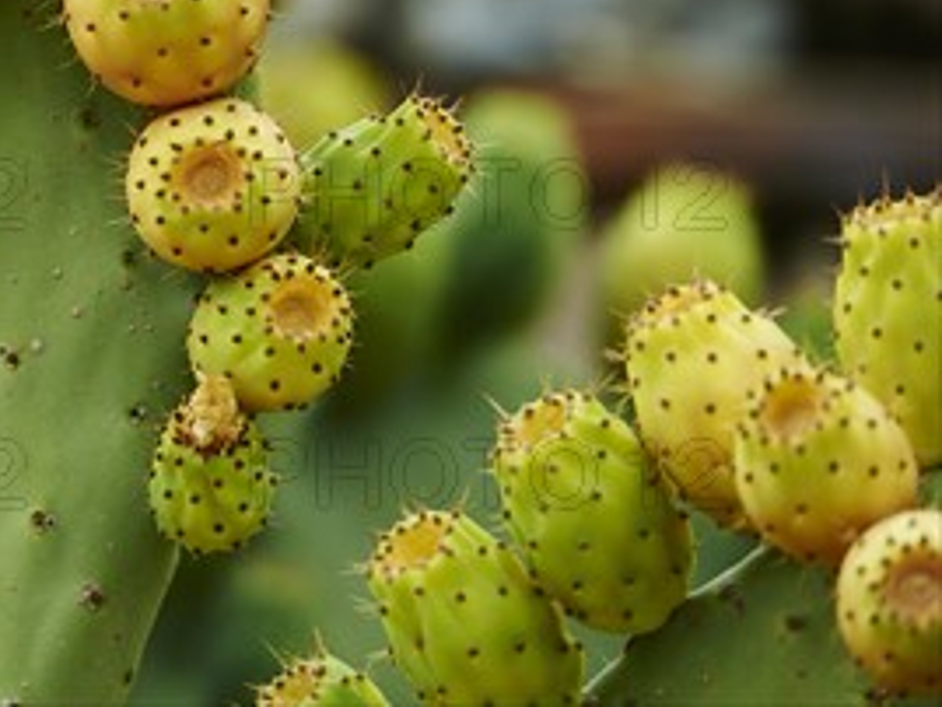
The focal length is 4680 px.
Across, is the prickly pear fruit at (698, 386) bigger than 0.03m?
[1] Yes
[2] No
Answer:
[1] Yes
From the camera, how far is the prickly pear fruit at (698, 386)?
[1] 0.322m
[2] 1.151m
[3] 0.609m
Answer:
[2] 1.151m
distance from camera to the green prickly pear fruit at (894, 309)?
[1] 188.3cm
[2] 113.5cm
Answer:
[2] 113.5cm
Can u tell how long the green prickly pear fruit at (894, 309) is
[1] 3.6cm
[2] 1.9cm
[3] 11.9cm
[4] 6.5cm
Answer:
[4] 6.5cm
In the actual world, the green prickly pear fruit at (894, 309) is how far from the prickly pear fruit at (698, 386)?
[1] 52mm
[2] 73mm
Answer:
[1] 52mm
